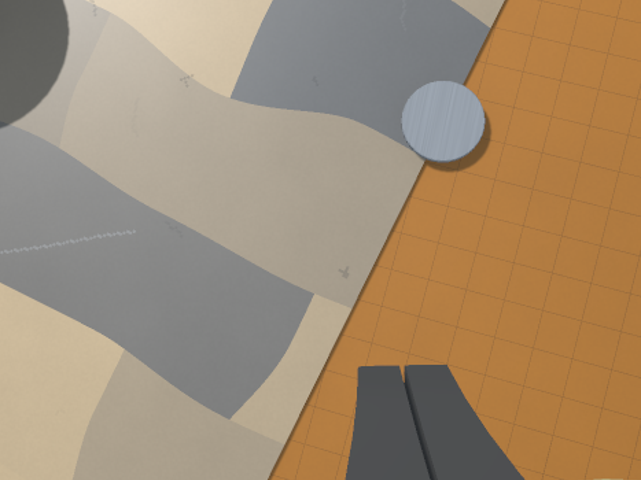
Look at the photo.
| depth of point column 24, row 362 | 0.180 m |
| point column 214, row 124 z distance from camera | 0.183 m |
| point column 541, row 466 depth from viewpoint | 0.173 m |
